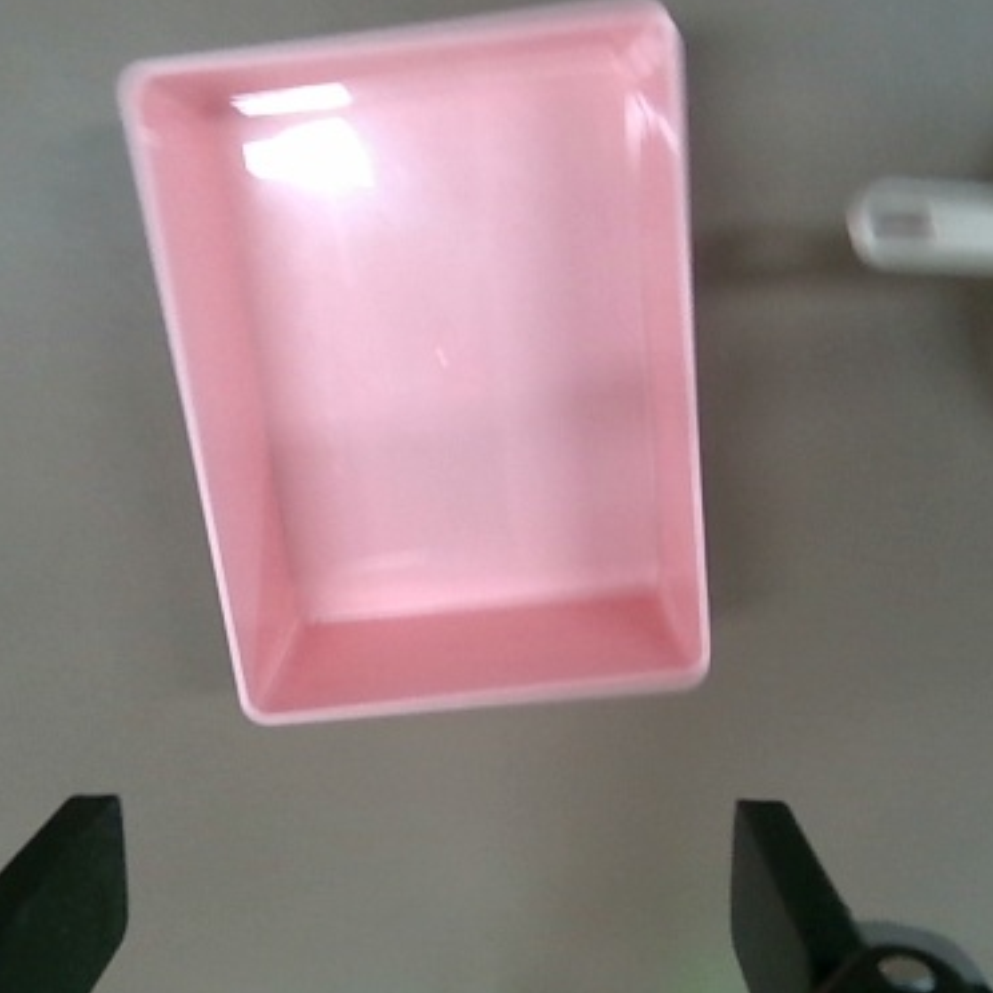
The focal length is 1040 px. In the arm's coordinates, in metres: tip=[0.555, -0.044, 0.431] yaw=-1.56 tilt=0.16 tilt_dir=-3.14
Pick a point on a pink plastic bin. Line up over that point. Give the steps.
Pink plastic bin: pixel (436, 353)
Spot straight below the gripper: (475, 391)
Gap right in the image ≈ -0.021 m
Gap up in the image ≈ 0.022 m
Image right, in the arm's axes = (cos(yaw), sin(yaw)) = (cos(-1.56), sin(-1.56)) = (0.011, -1.000)
Image up, in the arm's axes = (-sin(yaw), cos(yaw)) = (1.000, 0.011)
Move = gap right × image right + gap up × image up = -0.021 × (0.011, -1.000) + 0.022 × (1.000, 0.011) = (0.022, 0.021) m
New position = tip + move = (0.555, -0.044) + (0.022, 0.021) = (0.577, -0.023) m
Distance to move = √(0.022² + 0.021²) = 0.030 m
Already lined up (within 0.02 m)? 0.030 ≥ 0.02, so no
